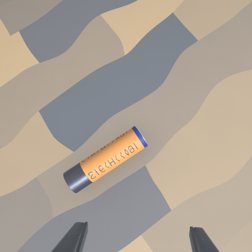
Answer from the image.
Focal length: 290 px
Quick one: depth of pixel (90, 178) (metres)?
0.213

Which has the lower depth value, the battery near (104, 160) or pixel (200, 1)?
battery near (104, 160)

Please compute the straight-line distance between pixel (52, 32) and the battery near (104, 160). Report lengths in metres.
0.140

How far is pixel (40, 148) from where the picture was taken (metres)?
0.243

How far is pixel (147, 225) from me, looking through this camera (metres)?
0.210

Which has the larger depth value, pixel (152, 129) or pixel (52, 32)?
pixel (52, 32)

